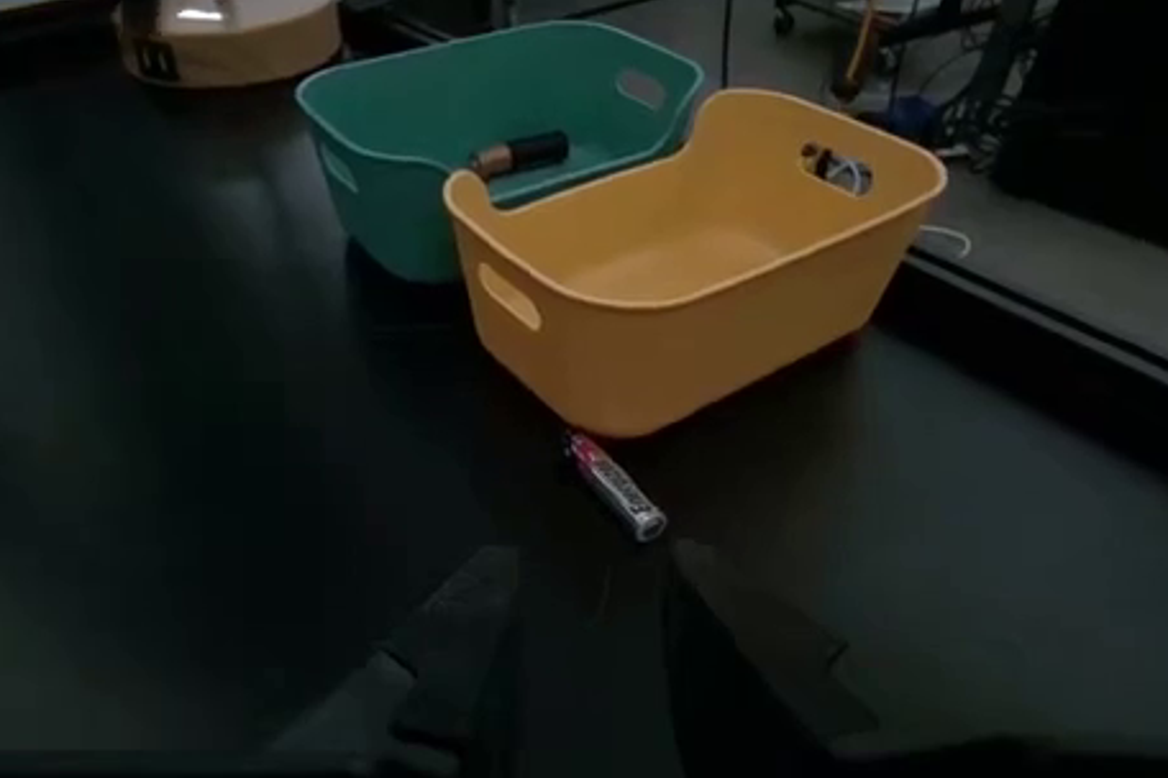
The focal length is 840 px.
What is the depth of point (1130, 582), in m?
0.224
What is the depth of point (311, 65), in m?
0.518
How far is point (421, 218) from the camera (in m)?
0.304
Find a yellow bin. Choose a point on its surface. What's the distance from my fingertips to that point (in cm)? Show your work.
Where the fingertips would meet: pixel (576, 576), depth ~ 10.9 cm
Yellow bin: pixel (697, 241), depth ~ 35.1 cm
Ahead = object depth - fingertip depth = 35.1 - 10.9 = 24.2 cm
Right of the fingertips ~ 7.5 cm
Down from the fingertips ~ -10.0 cm
Distance = sqrt(ahead**2 + right**2 + down**2) = sqrt(24.2**2 + 7.5**2 + (-10.0)**2) = 27.2 cm
